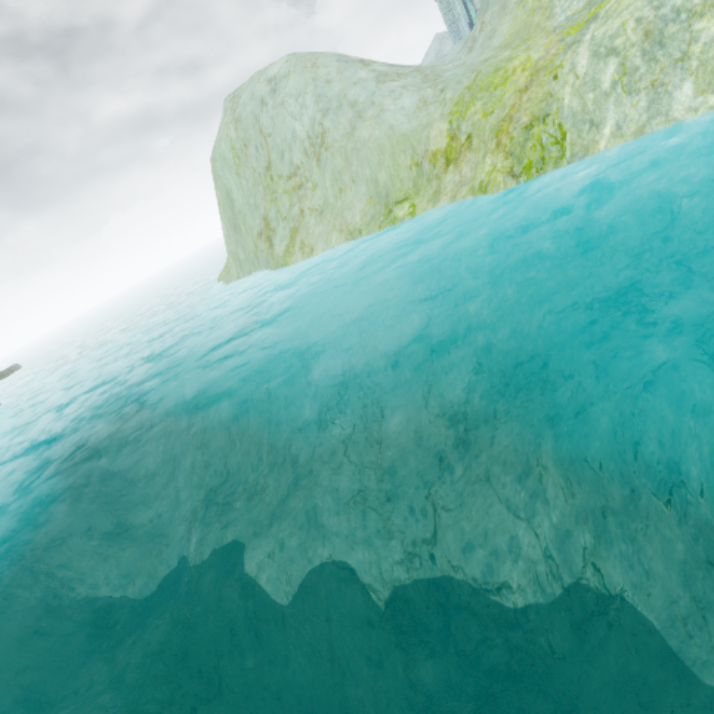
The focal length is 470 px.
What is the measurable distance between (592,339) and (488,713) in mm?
8052

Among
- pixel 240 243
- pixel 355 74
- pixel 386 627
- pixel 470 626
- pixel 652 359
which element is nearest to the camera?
pixel 652 359

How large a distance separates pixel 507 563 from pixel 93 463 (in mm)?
27199

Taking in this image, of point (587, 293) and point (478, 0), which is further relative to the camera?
point (478, 0)

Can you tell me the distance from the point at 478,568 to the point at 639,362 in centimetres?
613

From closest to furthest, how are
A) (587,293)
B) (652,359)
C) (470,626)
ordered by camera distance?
(652,359) → (587,293) → (470,626)

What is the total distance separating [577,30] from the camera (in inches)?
493

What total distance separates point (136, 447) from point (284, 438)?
17476 millimetres

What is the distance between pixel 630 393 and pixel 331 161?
50.7 ft

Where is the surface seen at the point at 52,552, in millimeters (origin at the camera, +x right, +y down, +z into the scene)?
(-12567, 8054, 20127)

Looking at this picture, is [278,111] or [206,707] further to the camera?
[278,111]

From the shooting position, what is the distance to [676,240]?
30.9ft

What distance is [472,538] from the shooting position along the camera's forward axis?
446 inches

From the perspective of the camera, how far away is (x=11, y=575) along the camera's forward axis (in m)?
18.7

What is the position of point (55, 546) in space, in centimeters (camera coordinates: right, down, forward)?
(-1261, 792, 2039)

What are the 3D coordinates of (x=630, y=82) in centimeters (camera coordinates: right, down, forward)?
(646, -649, 1085)

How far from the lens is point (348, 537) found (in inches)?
503

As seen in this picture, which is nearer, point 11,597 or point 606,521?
point 606,521

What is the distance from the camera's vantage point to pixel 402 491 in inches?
507

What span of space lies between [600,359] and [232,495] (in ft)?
46.2

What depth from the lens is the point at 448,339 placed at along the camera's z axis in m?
13.3

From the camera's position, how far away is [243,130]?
77.3 ft

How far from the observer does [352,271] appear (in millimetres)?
17333
